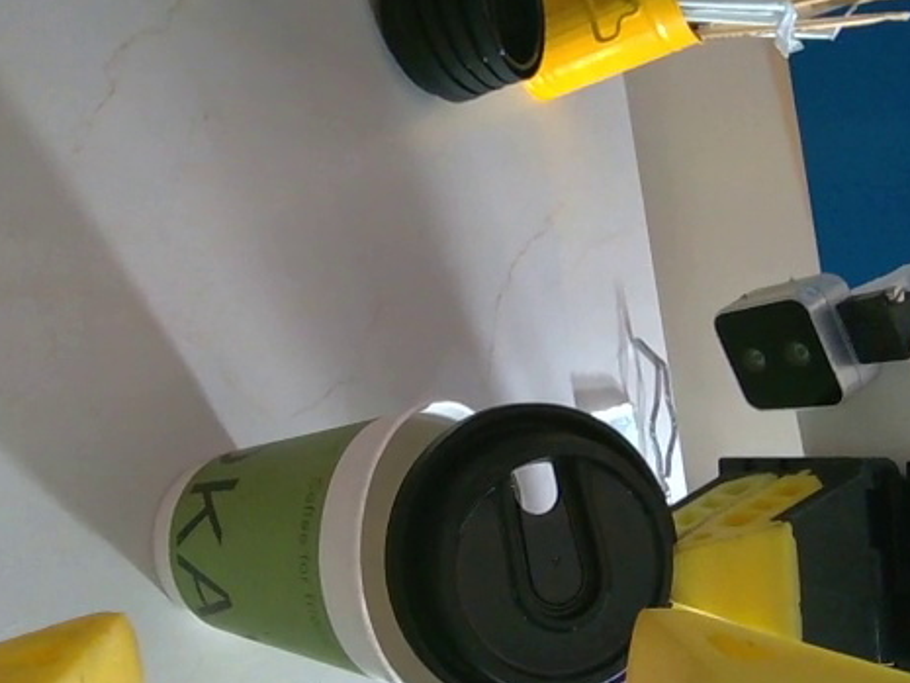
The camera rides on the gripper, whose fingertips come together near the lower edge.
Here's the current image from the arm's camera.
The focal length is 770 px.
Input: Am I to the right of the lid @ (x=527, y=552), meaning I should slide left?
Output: no
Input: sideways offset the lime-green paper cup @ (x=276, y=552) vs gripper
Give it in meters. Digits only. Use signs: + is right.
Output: -0.029
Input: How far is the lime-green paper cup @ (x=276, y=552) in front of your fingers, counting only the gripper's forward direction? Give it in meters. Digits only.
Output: 0.106
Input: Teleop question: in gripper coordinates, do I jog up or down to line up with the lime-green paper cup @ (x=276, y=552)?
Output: down
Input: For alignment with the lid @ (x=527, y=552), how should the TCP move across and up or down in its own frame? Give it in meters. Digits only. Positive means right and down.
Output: (0.038, 0.059)
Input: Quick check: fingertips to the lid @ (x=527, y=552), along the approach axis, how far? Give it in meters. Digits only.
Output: 0.090
